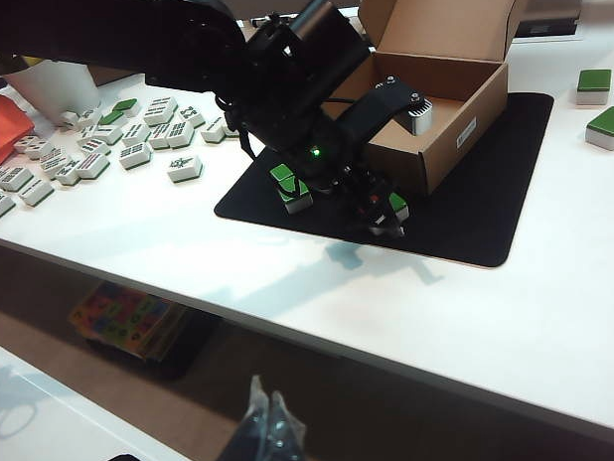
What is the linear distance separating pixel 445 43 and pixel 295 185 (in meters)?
0.275

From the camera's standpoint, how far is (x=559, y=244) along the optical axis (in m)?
0.410

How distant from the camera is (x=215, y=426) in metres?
1.254

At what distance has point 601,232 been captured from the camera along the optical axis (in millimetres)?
407

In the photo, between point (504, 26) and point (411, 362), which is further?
point (504, 26)

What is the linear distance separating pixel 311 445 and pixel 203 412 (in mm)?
343

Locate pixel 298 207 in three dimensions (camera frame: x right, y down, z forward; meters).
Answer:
(-0.010, -0.028, 0.543)

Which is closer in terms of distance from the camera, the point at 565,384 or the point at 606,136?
the point at 565,384

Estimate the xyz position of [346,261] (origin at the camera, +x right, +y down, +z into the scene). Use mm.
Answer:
(41, 33, 471)

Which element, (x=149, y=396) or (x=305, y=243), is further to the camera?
(x=149, y=396)

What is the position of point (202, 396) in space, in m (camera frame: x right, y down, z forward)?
(-0.307, 0.488, 1.332)

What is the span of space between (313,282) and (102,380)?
51.06 inches

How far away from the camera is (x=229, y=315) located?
486 millimetres

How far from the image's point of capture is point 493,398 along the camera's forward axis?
34.5cm

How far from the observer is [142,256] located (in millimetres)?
574

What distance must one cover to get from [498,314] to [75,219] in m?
0.599

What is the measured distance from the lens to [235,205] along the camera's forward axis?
59.2 centimetres

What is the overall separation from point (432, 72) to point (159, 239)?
422 millimetres

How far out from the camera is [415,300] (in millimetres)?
413

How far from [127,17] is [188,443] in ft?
3.981

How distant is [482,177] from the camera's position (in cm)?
49.7

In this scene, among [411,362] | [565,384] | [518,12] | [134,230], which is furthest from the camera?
[134,230]

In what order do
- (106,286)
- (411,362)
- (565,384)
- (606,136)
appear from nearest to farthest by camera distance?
(565,384) → (411,362) → (606,136) → (106,286)
